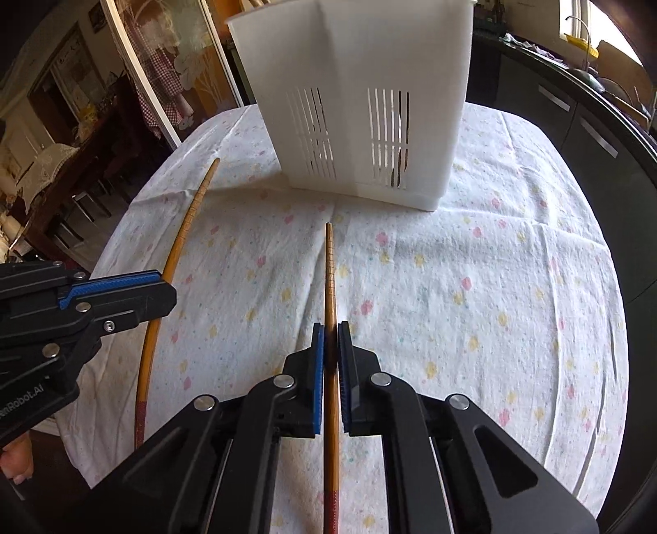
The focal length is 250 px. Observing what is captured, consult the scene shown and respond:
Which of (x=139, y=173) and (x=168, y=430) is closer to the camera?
(x=168, y=430)

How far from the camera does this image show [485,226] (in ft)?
0.546

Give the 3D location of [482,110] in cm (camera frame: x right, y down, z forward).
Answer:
(23.5, -24.1, 26.9)

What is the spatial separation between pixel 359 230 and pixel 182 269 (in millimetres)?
153

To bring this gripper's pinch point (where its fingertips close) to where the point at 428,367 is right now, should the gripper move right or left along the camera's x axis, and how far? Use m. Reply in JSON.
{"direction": "right", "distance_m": 0.057}

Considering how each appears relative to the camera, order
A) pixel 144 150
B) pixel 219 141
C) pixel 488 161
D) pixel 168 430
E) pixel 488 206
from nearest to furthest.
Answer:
1. pixel 168 430
2. pixel 488 206
3. pixel 488 161
4. pixel 219 141
5. pixel 144 150

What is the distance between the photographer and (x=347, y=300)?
6.21 inches

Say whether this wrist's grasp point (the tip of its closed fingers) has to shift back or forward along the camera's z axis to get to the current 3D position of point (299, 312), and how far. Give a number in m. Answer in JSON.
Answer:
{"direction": "forward", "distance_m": 0.030}

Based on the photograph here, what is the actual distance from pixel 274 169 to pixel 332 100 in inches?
4.98

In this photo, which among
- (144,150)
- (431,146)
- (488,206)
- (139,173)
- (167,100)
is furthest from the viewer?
(139,173)

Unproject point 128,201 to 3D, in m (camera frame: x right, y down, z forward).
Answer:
(-1.607, -0.567, 1.532)

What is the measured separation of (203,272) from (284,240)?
0.073 m

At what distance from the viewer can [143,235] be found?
0.774 ft

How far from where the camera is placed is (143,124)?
1.074m

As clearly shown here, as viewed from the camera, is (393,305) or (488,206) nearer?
(393,305)

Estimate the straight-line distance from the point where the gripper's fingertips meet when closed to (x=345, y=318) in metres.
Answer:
0.026

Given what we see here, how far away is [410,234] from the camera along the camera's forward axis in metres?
0.170

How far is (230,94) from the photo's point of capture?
1283mm

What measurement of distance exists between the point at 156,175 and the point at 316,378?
0.393 m

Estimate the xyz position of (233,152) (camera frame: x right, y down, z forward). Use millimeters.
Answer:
(-117, -151, 281)

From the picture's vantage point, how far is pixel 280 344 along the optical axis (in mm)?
151

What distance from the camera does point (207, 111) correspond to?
108.3 cm

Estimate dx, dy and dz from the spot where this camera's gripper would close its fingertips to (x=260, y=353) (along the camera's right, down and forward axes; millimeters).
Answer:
(-42, 15, 20)

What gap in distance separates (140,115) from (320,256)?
66.80 inches

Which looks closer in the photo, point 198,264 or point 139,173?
point 198,264

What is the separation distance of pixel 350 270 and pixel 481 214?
11.8 centimetres

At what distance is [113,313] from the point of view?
2.94 inches
